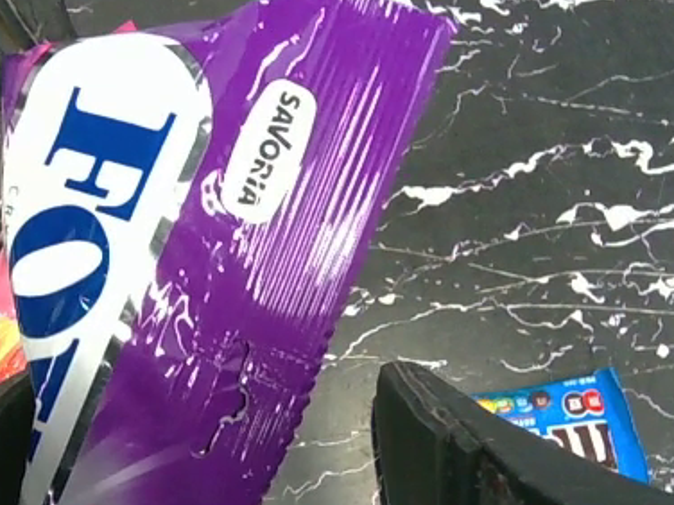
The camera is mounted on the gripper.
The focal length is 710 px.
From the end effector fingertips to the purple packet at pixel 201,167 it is 54 millimetres.
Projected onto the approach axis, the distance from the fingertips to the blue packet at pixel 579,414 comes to 101 millimetres.
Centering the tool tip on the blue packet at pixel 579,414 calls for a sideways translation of 177 millimetres right.
